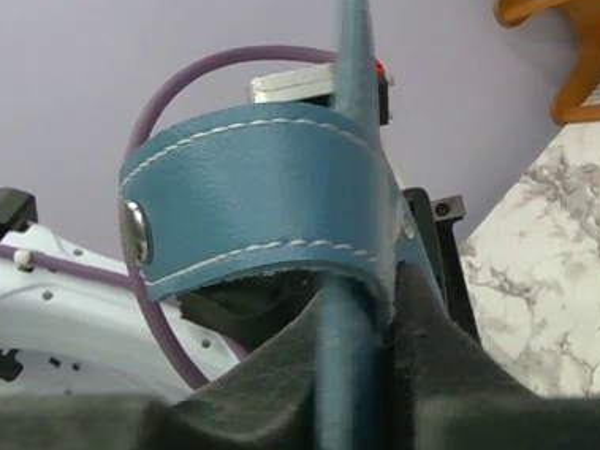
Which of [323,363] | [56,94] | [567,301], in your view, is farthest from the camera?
[56,94]

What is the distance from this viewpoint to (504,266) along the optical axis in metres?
0.709

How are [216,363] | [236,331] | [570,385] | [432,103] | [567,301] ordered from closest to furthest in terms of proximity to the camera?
[236,331]
[216,363]
[570,385]
[567,301]
[432,103]

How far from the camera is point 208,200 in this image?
0.307ft

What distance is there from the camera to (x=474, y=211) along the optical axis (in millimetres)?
852

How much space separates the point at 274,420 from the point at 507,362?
587 millimetres

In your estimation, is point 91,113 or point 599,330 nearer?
point 599,330

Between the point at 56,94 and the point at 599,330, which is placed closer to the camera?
the point at 599,330

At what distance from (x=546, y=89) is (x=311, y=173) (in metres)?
0.814

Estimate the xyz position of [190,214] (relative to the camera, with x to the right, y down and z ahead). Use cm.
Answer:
(-1.4, -0.1, 9.5)

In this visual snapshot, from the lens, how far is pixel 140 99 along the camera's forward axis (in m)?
0.748

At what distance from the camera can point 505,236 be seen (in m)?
0.743

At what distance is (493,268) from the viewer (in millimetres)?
723

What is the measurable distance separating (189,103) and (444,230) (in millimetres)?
509

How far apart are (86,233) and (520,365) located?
0.465 m

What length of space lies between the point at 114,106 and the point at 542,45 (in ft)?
1.651

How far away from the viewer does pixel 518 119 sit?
0.830 m

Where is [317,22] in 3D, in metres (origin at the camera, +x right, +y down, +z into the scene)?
(0.021, -0.224, 0.758)

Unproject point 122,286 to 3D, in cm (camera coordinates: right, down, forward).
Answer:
(-10.0, 3.4, 41.9)

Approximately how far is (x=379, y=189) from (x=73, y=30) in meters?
0.690

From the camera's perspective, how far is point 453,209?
0.960 ft

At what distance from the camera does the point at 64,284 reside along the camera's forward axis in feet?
1.358

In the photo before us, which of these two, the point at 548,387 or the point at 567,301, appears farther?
the point at 567,301
